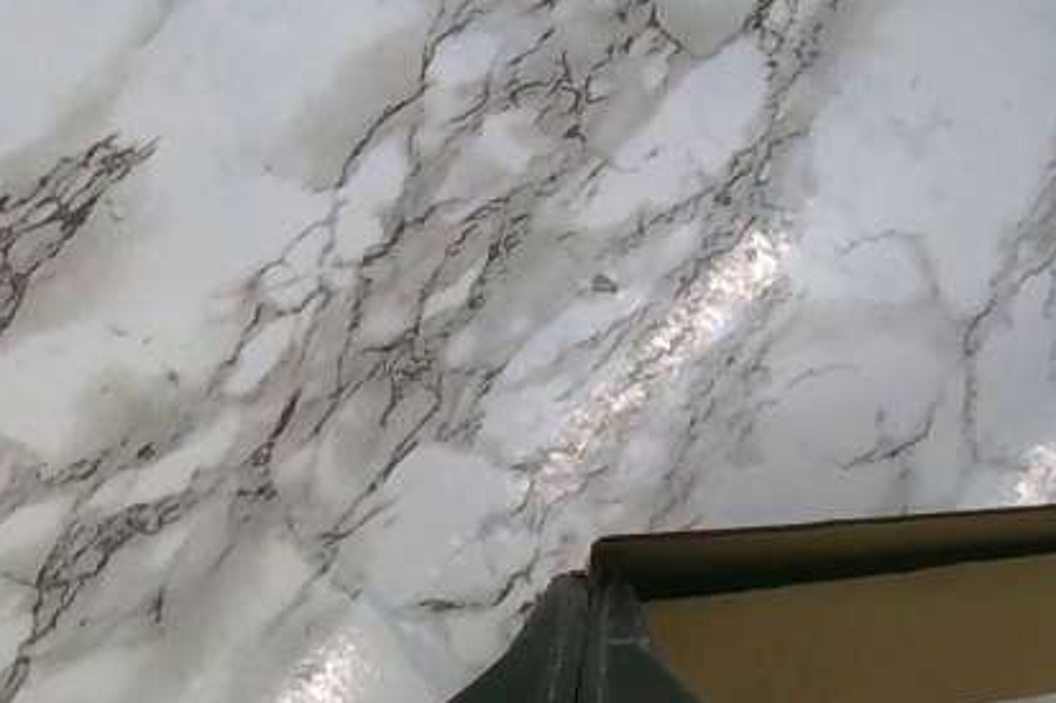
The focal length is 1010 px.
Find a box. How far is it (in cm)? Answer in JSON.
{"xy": [972, 617], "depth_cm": 16.4}
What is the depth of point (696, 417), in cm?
25.7
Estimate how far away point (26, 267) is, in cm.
23.7
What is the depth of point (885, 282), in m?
0.27
